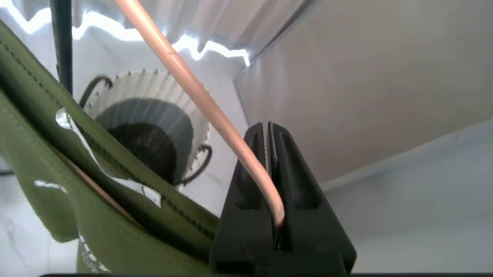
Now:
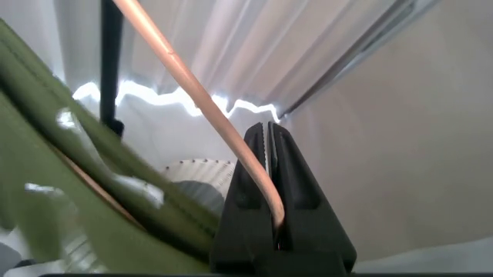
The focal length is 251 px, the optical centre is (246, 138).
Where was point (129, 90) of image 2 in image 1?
[93, 21]
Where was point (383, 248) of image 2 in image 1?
[338, 170]
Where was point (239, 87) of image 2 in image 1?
[209, 24]
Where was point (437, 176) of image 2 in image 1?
[387, 100]
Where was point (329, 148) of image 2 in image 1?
[295, 85]
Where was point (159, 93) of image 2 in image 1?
[126, 27]
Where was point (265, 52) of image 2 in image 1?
out of view
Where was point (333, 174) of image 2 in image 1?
[298, 109]
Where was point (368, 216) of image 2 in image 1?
[327, 144]
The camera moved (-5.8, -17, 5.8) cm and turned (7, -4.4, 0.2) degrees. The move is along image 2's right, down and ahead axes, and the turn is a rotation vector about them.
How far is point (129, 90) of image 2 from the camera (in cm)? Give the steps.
Match in image 1: (93, 21)
Lens distortion: small
With the camera's turn undone = (93, 21) rotated by (-7, 4.4, -0.2) degrees = (124, 61)
Disparity in y = 61 - 90 = -29 px
Pixels from centre = 61 - 138 = -77 px
Depth = (focal length * move down - pixels from centre * move ahead) / disparity = (251 * (-17) - (-77) * 5.8) / (-29) = (-4267 - (-446.6)) / (-29) = -3820.4 / (-29) = 131.7 cm
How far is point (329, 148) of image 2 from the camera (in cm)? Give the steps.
Match in image 1: (295, 85)
Lens distortion: small
With the camera's turn undone = (295, 85) rotated by (-7, 4.4, -0.2) degrees = (314, 116)
Disparity in y = 116 - 148 = -32 px
Pixels from centre = 116 - 138 = -22 px
Depth = (focal length * move down - pixels from centre * move ahead) / disparity = (251 * (-17) - (-22) * 5.8) / (-32) = (-4267 - (-127.6)) / (-32) = -4139.4 / (-32) = 129.4 cm
